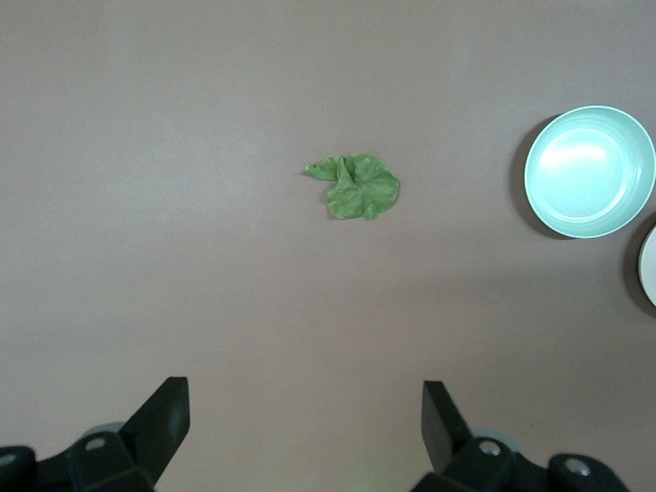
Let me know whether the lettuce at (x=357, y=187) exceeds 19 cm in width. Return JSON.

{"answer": false}

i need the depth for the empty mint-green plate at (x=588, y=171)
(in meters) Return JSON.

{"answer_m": 0.618}

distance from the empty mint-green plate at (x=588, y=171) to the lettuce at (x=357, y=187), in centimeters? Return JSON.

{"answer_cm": 36.5}

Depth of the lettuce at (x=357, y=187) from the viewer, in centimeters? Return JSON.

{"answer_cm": 61.3}

